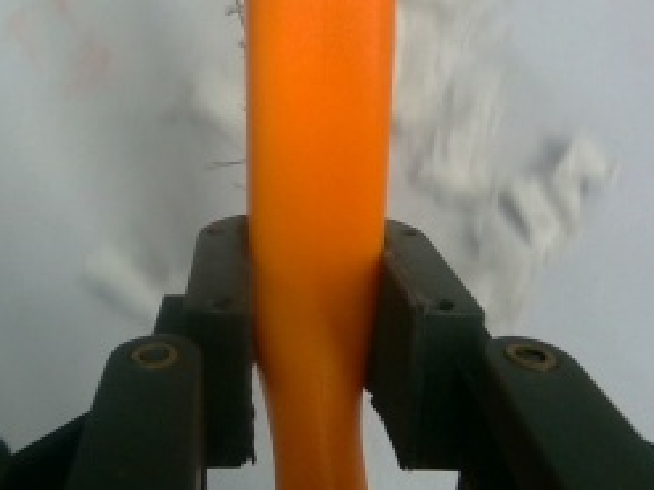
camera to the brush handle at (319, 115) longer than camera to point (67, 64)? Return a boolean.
false

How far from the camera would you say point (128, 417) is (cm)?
5.9

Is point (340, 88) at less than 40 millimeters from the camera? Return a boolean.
false

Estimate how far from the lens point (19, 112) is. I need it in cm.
22.4

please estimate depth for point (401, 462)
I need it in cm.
8.4

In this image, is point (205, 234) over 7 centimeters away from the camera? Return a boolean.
true

